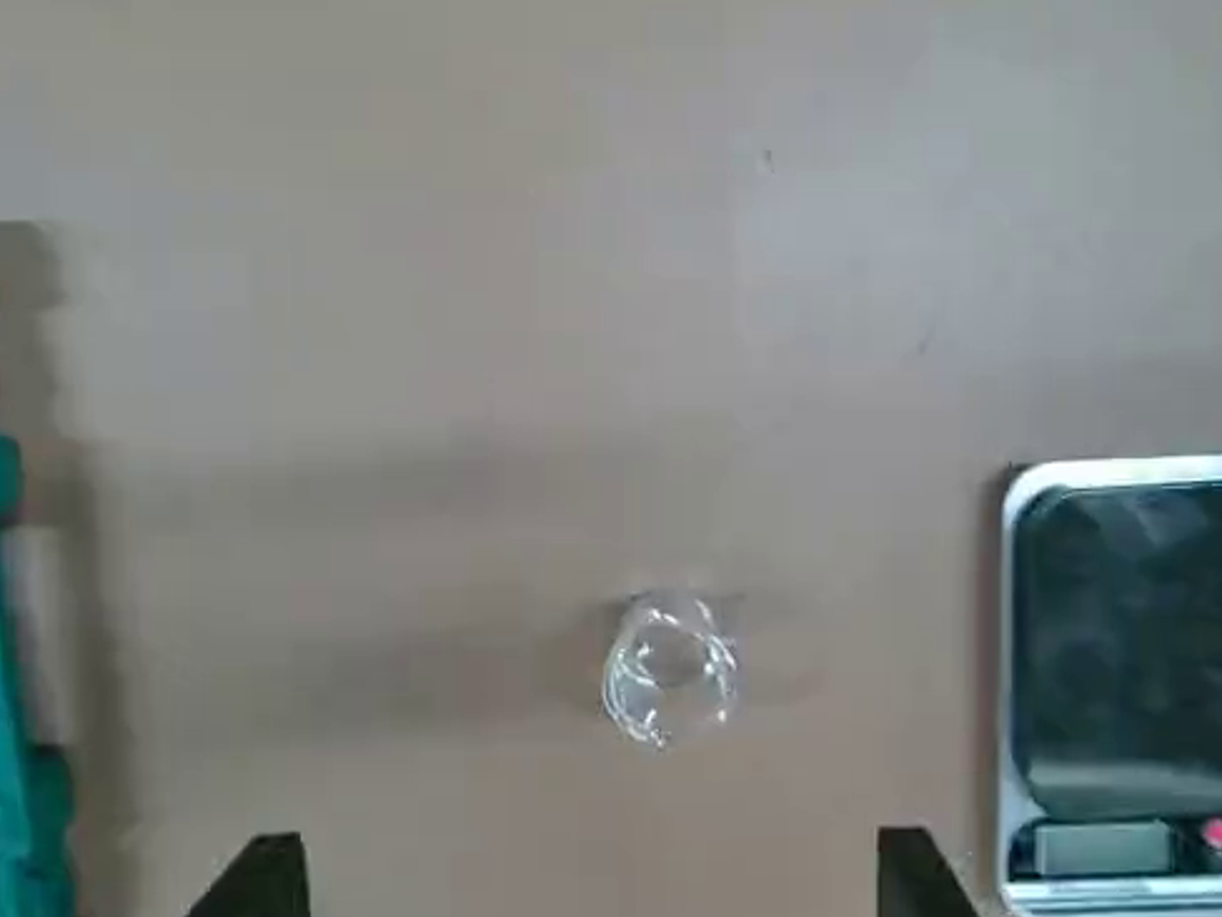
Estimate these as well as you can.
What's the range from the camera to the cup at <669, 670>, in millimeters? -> 419 millimeters
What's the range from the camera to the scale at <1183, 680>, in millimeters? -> 392 millimeters
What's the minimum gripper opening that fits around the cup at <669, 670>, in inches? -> 2.3 inches
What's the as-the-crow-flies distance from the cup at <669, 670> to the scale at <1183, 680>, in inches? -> 8.3 inches
